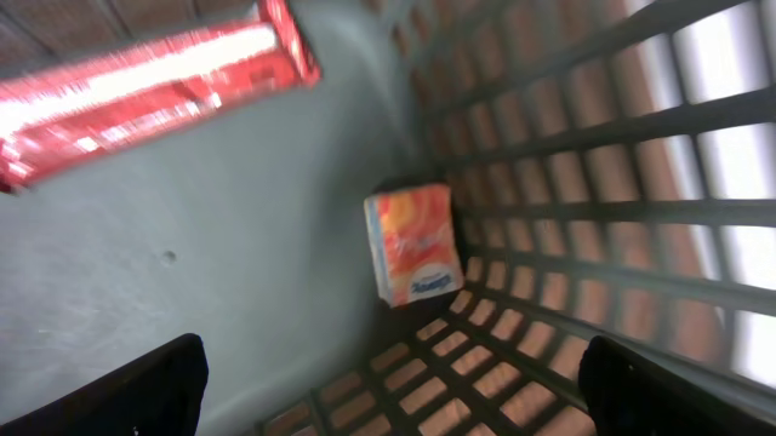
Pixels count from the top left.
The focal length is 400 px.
**Going by the photo, to move the red bar to where the orange packet is, would you go right or left?**
right

**Is the 4 centimeters opening of the gripper wide enough for the orange packet?**
no

**Answer down or up: on screen, which way is the orange packet from the red bar?**
down

